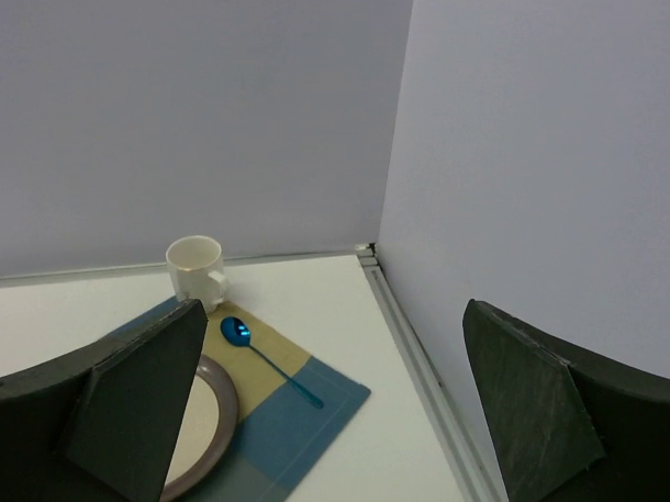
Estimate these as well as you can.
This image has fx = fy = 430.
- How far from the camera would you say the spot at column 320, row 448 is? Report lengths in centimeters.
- 54 centimeters.
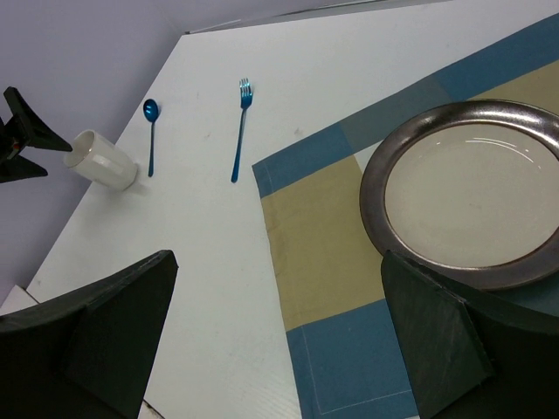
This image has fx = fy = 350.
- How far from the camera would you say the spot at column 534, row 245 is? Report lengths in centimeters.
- 32 centimeters.
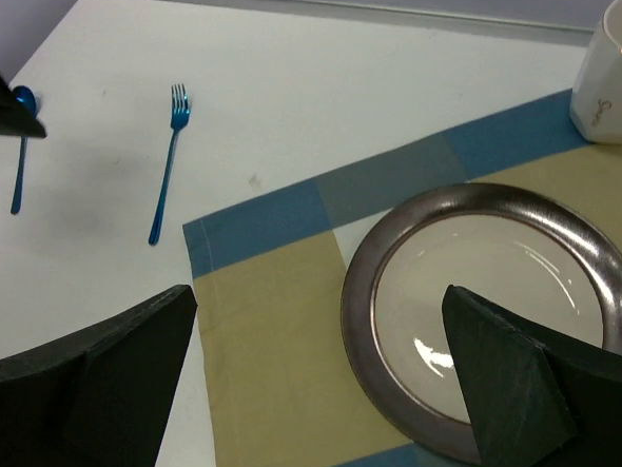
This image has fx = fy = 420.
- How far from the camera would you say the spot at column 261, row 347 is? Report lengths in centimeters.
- 37 centimeters.
